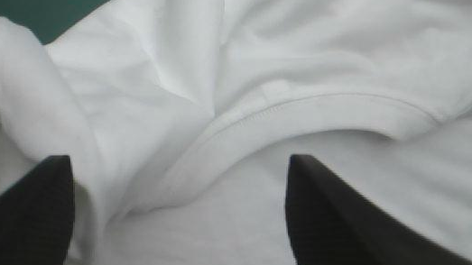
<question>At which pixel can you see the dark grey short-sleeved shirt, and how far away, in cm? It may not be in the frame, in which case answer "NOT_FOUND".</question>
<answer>NOT_FOUND</answer>
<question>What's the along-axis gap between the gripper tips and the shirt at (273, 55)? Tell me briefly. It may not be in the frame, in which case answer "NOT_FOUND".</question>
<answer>Close to 14.9 centimetres.</answer>
